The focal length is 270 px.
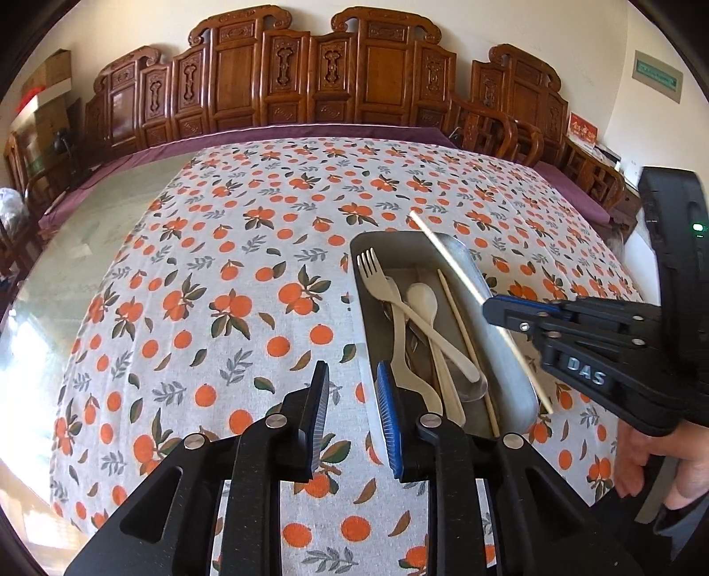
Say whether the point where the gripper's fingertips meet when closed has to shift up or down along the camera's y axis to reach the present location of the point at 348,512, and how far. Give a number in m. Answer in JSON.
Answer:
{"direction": "down", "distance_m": 0.117}

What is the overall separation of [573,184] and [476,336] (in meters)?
1.42

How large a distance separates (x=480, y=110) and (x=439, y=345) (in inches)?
41.14

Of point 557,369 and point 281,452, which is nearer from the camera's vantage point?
point 281,452

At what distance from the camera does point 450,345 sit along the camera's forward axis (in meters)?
0.22

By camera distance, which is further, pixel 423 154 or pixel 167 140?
pixel 167 140

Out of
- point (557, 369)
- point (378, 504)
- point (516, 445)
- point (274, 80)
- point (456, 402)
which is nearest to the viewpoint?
point (516, 445)

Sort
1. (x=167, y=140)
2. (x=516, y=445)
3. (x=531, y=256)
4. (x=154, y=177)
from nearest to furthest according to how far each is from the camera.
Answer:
(x=516, y=445), (x=531, y=256), (x=154, y=177), (x=167, y=140)

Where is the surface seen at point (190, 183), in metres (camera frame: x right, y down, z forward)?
(-0.320, -0.232, 0.428)

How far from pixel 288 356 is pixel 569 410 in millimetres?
292

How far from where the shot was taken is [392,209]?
0.39 m

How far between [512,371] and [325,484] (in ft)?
0.56

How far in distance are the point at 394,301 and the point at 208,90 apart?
54.90 inches

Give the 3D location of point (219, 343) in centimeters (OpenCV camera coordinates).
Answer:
(-12.6, 3.9, 23.1)

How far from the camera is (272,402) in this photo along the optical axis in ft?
0.66

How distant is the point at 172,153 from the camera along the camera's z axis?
2.755ft

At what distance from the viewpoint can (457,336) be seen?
255 mm

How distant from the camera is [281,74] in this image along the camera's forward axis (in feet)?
2.90

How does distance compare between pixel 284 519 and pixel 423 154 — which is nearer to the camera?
pixel 284 519

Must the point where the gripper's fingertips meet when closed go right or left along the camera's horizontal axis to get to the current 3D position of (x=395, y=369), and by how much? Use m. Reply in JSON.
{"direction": "right", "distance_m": 0.033}

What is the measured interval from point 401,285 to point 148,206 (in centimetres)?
47.0

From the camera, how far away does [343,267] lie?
303 mm

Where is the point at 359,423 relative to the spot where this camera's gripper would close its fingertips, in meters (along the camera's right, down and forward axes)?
(0.004, 0.060, 0.067)

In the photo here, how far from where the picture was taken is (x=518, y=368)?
0.18 m

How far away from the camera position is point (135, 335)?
0.22m

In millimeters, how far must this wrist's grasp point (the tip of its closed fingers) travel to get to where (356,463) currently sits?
98

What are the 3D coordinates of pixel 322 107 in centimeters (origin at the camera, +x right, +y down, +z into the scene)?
(-14.6, -88.9, 101.6)
